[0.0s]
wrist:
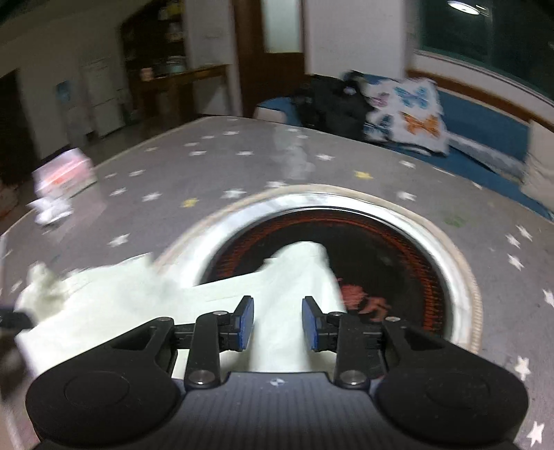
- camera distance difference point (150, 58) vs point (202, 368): 284 cm
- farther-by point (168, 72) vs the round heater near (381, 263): 200 cm
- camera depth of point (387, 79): 132 cm
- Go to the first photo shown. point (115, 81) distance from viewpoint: 318 cm
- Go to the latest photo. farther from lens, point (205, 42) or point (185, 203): point (205, 42)
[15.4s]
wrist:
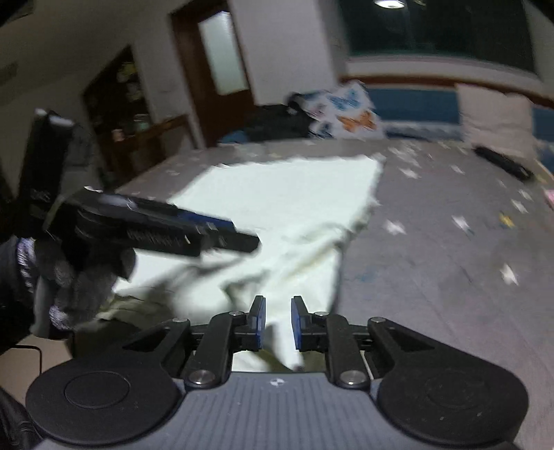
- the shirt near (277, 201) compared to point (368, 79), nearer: the shirt near (277, 201)
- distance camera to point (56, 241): 12 cm
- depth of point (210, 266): 28 cm
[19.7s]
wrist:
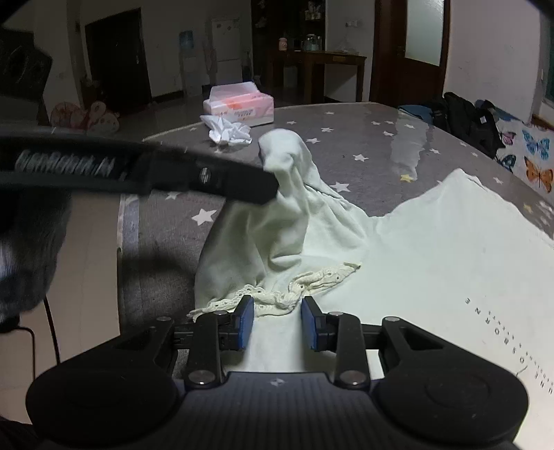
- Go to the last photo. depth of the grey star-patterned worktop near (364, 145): 39 cm
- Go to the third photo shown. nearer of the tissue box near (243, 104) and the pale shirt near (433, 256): the pale shirt
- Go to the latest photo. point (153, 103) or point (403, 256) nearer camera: point (403, 256)
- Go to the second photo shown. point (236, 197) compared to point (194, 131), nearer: point (236, 197)
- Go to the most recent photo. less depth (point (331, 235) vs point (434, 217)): point (331, 235)
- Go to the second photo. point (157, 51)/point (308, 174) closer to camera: point (308, 174)
